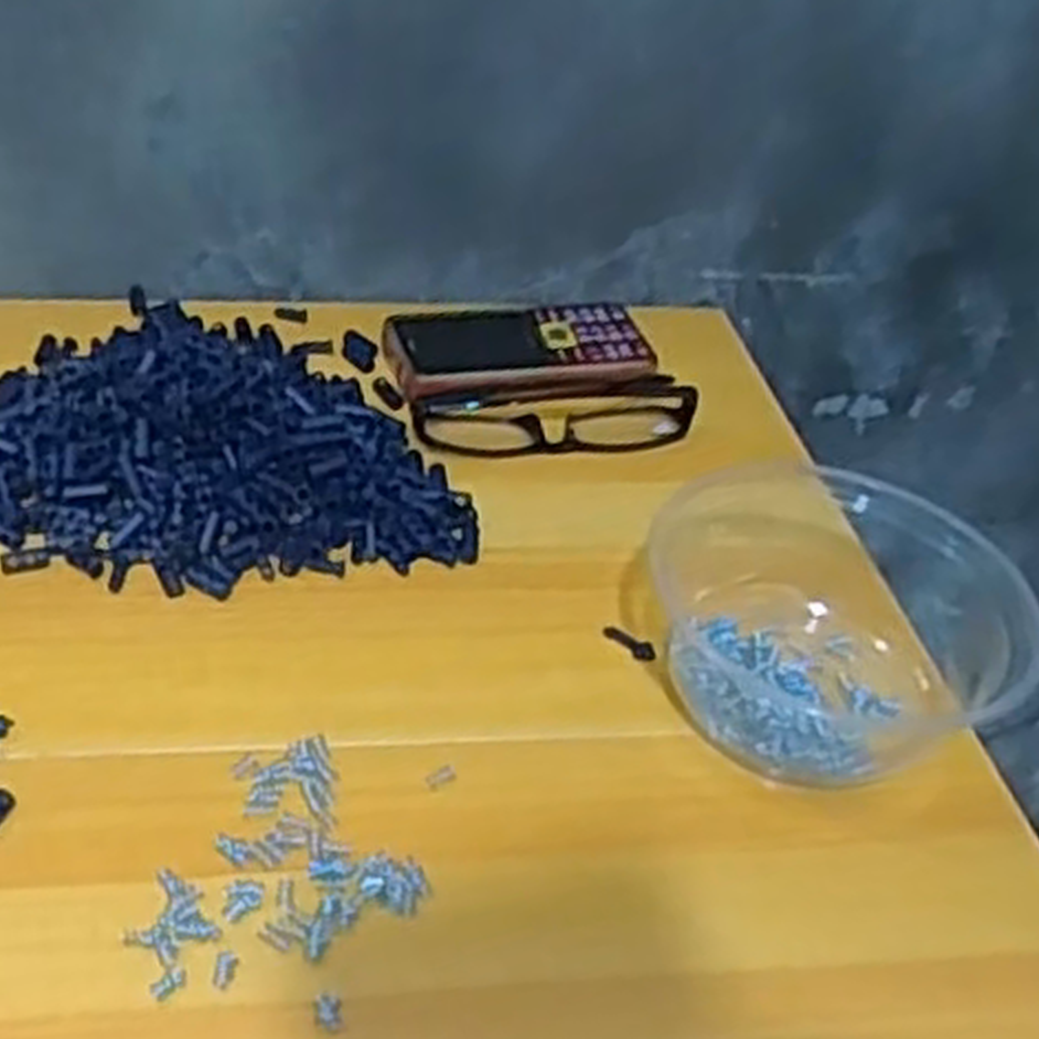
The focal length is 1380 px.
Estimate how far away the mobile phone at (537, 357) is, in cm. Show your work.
Opposite edges: (386, 361), (649, 341)
Real span across the view ~ 12.7 cm
Span in the image = sqrt((649 - 386)**2 + (361 - 341)**2) = 264 px
Distance from the camera = focal length * real span / span in the image = 1380 * 12.7 / 264 = 66.4 cm
